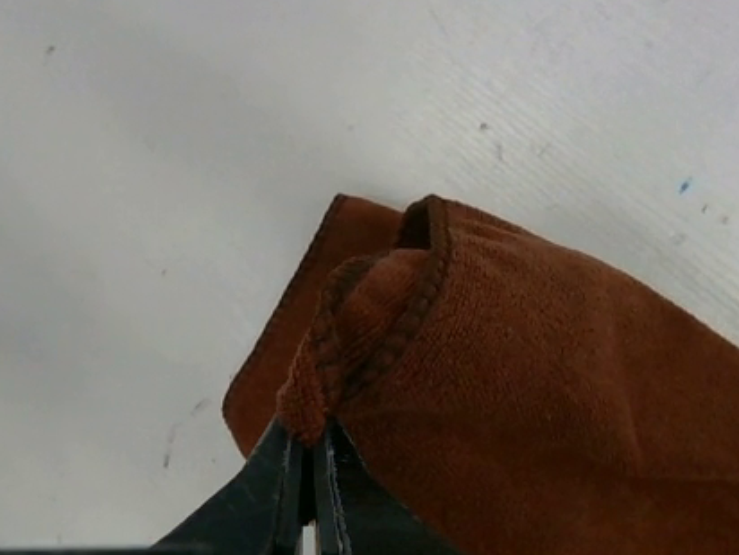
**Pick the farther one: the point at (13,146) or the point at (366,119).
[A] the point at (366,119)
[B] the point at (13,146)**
[B] the point at (13,146)

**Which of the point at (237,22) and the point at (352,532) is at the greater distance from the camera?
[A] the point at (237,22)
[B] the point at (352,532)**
[A] the point at (237,22)

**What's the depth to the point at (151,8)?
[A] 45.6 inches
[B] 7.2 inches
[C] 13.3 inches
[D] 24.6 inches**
[C] 13.3 inches

